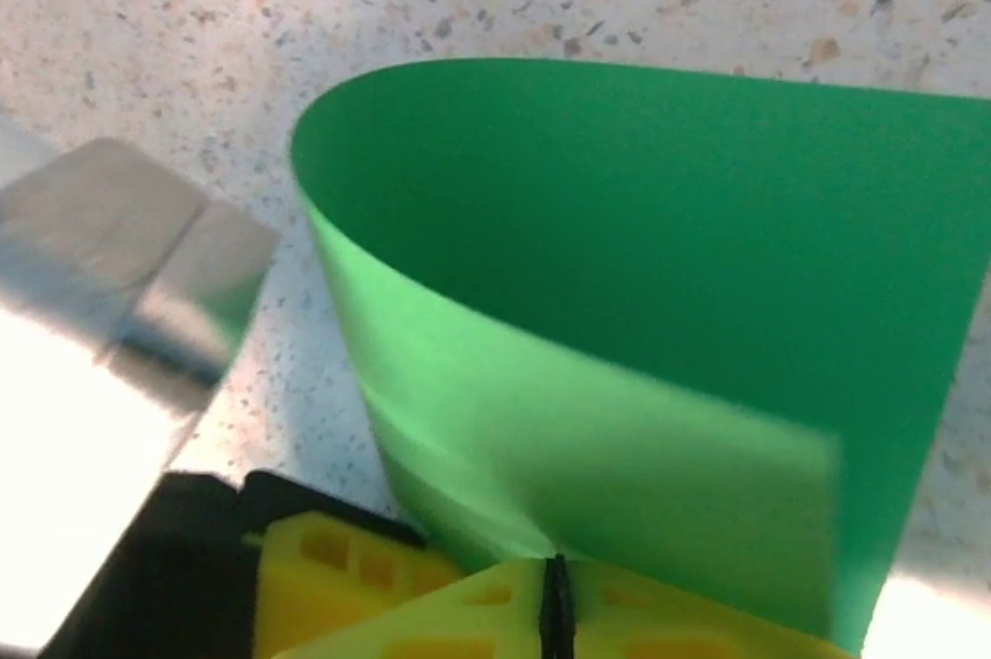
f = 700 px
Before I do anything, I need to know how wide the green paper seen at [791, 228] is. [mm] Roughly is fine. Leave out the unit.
84
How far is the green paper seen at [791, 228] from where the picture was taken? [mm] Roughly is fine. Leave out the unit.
89
